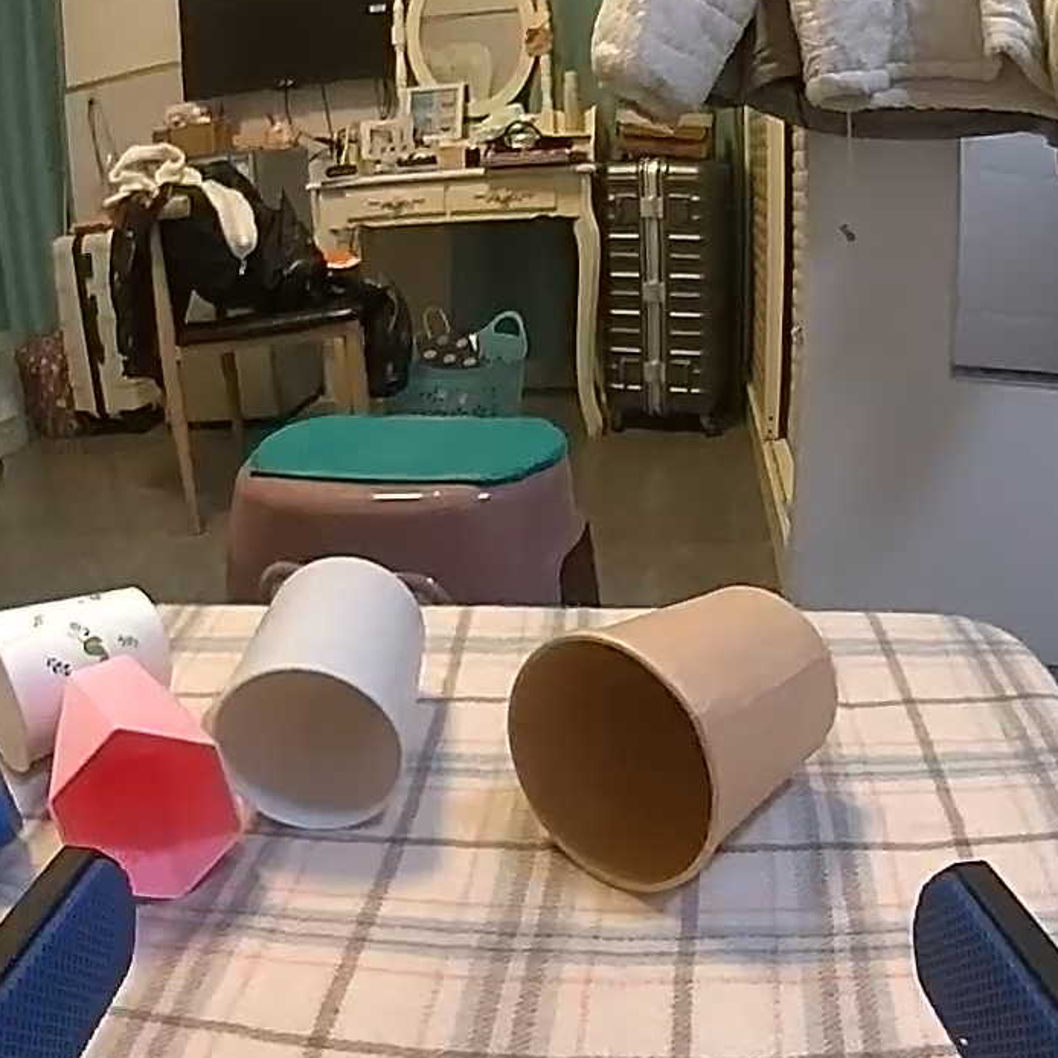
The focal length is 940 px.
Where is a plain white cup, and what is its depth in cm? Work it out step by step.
Location: (313, 723)
Edges: (247, 649), (411, 739)
Size in pixels = sqrt((411 - 247)^2 + (739 - 649)^2) = 187 px
Real size ≈ 6.7 cm
Distance = focal length * real size / size in pixels = 940 * 6.7 / 187 = 33.7 cm
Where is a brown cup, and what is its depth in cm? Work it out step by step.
Location: (651, 730)
Edges: (547, 832), (777, 596)
Size in pixels = sqrt((777 - 547)^2 + (832 - 596)^2) = 330 px
Real size ≈ 11.5 cm
Distance = focal length * real size / size in pixels = 940 * 11.5 / 330 = 32.8 cm
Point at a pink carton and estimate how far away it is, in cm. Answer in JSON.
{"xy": [144, 791], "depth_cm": 28.7}
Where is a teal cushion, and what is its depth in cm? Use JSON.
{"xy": [320, 448], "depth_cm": 90.1}
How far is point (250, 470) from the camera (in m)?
0.859
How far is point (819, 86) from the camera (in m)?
0.837
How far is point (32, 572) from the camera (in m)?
1.835
